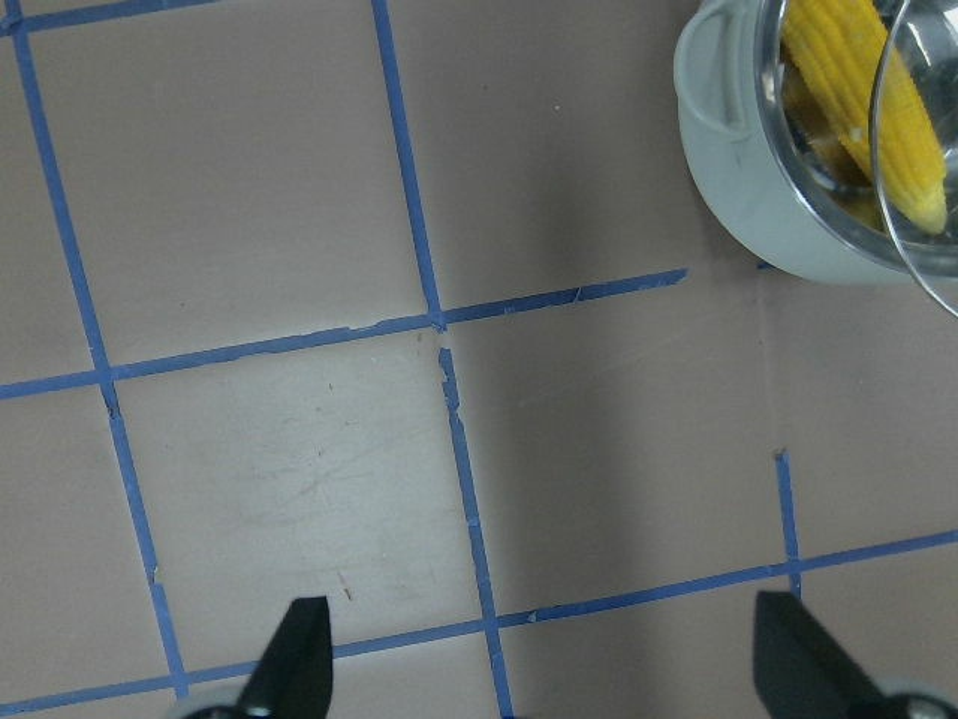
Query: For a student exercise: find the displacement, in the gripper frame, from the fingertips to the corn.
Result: 18.5 centimetres to the right, 21.5 centimetres up and 26.3 centimetres forward, gripper frame.
